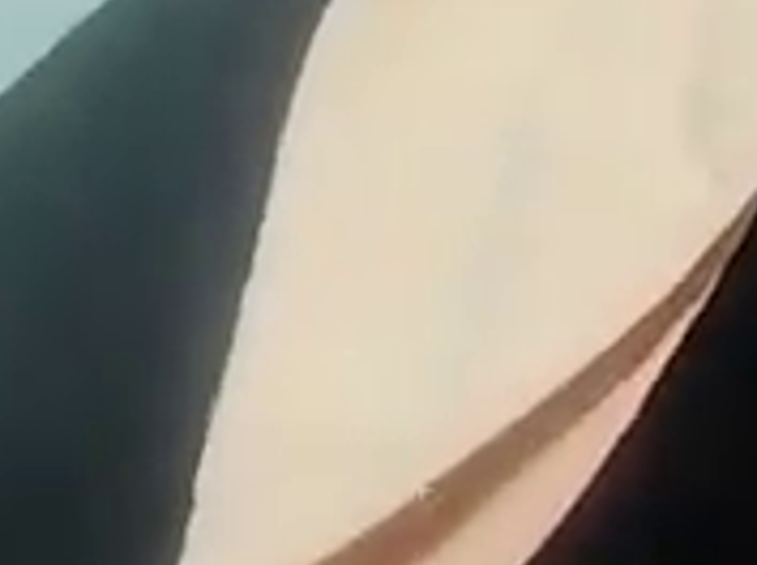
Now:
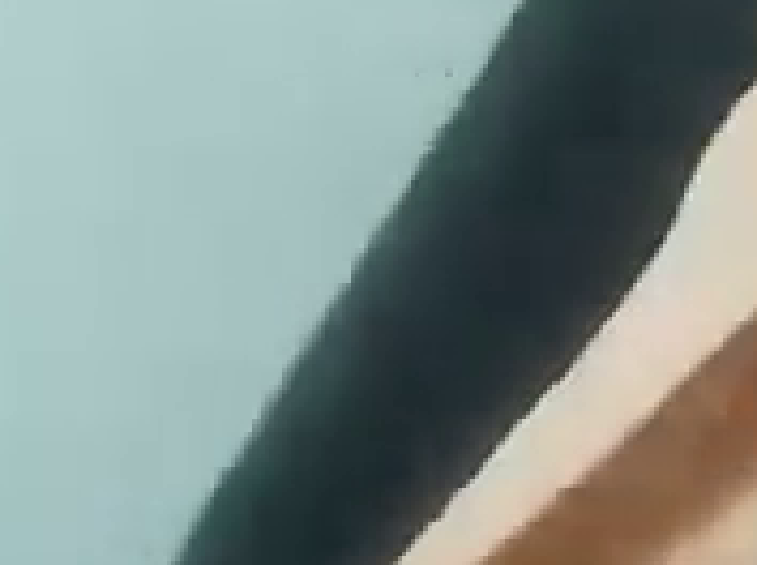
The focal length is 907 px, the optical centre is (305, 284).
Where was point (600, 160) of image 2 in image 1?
[221, 9]
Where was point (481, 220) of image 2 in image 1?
[100, 63]
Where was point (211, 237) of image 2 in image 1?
out of view
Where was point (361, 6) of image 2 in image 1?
out of view
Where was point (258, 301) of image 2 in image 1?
out of view
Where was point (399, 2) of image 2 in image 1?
out of view
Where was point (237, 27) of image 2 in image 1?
out of view
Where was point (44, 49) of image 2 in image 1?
out of view
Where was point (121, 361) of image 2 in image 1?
out of view
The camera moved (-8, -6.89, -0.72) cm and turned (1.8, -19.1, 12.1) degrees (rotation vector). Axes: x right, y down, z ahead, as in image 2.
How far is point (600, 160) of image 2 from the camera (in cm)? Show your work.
Match in image 1: (221, 9)
Lens distortion: too large to triangulate
Depth by eye ≈ 48.0 cm
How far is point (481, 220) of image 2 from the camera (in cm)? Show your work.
Match in image 1: (100, 63)
Lens distortion: too large to triangulate
Depth by eye ≈ 57.4 cm
